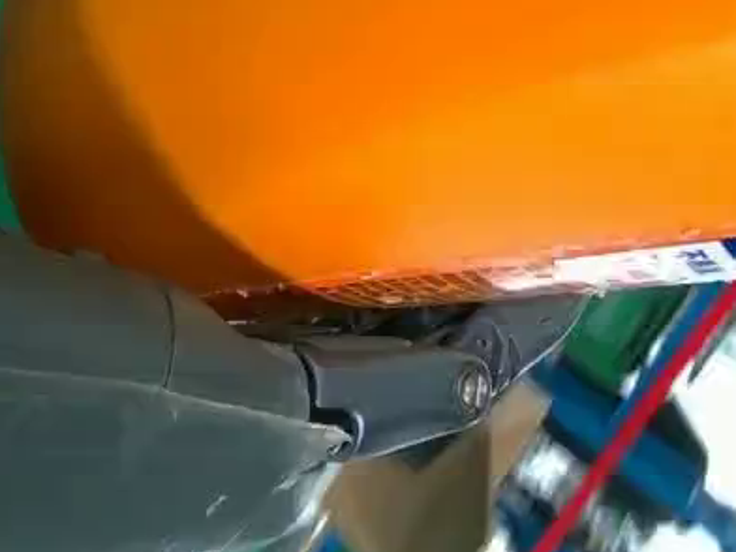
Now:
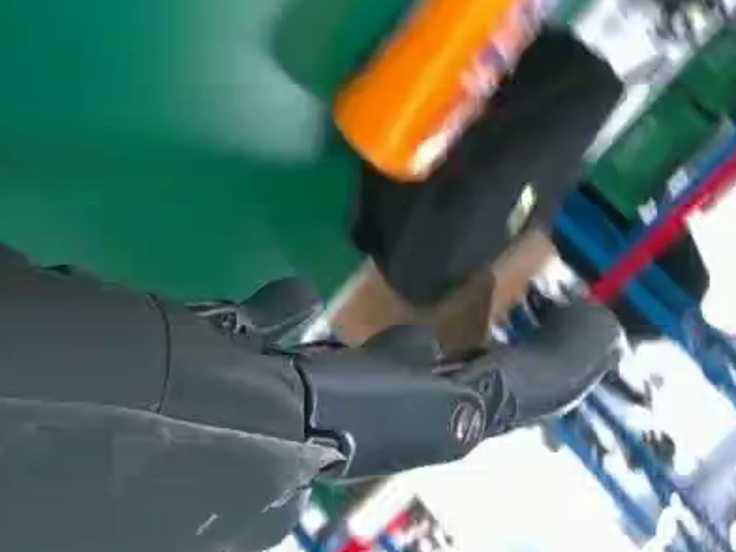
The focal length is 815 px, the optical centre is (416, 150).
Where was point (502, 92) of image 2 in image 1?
hidden
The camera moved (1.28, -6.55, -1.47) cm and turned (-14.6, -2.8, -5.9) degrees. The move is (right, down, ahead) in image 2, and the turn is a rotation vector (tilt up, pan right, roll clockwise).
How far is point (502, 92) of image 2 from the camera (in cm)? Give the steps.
In image 1: hidden, so can't triangulate
Depth ≈ 65.5 cm
